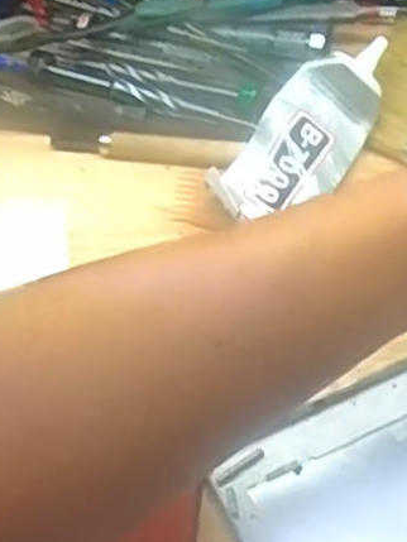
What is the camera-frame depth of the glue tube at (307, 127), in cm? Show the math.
Edges: (386, 39), (232, 216)
Real size across the line of sight ≈ 10.5 cm
Size in pixels = sqrt((386 - 232)^2 + (216 - 39)^2) = 235 px
Focal length ≈ 850 px
Distance from the camera = focal length * real size / size in pixels = 850 * 10.5 / 235 = 38.0 cm
